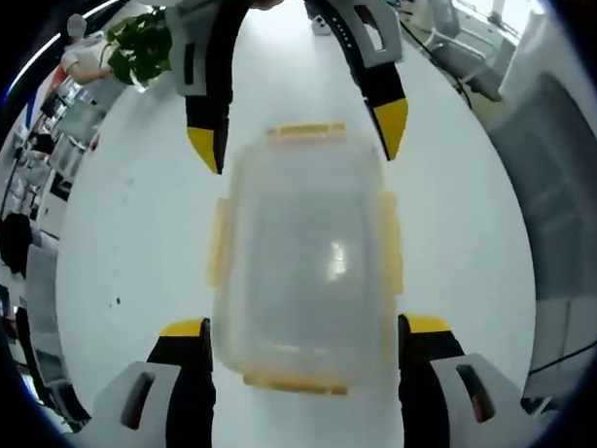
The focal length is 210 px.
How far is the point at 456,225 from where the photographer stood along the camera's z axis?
0.167 metres

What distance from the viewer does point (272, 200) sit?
0.687 ft

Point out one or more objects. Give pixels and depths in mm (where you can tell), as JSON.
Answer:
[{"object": "white bench", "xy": [134, 252], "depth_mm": 227}, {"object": "plant", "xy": [144, 48]}]

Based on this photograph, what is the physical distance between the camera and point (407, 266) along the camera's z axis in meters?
0.166

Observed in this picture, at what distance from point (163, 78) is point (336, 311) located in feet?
2.550

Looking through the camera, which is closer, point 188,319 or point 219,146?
point 219,146

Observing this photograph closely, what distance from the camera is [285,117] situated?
24.8 centimetres

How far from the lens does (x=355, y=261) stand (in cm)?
17.6

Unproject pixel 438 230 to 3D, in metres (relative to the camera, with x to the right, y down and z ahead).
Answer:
(0.137, 0.007, 0.169)

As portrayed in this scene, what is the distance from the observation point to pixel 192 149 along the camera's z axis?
0.263m

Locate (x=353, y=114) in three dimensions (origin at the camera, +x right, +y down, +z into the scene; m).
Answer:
(0.069, -0.141, 0.231)

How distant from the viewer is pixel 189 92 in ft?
0.306

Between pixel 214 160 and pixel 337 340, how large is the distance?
0.175m

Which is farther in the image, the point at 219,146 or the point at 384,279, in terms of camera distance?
the point at 384,279

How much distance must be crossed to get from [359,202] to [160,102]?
0.518 m

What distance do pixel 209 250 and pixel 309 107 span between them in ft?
0.717

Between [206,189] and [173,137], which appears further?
[173,137]

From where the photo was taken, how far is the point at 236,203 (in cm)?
21.7
